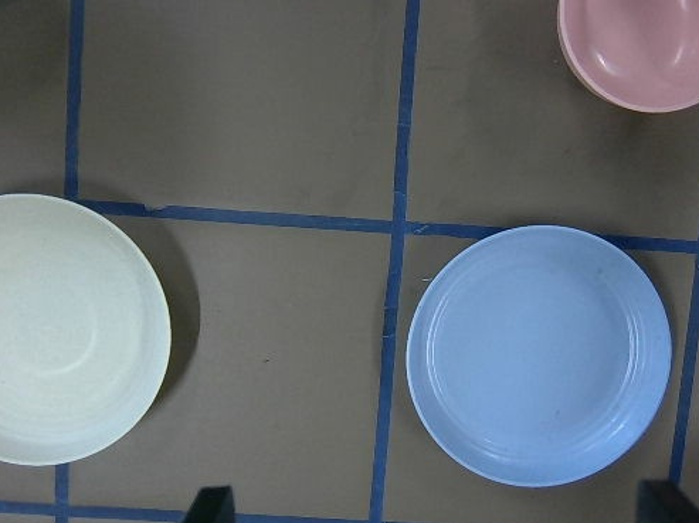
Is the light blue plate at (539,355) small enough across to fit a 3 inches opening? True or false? False.
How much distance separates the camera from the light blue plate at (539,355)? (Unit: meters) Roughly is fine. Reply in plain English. Seen from the camera, the light blue plate at (539,355) lies at a depth of 0.52 meters.
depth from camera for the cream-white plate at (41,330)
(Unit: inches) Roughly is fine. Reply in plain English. From the lens, the cream-white plate at (41,330) is about 19 inches away.
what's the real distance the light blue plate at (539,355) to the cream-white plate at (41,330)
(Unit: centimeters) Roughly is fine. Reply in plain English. The real-world distance between the light blue plate at (539,355) and the cream-white plate at (41,330) is approximately 38 centimeters.
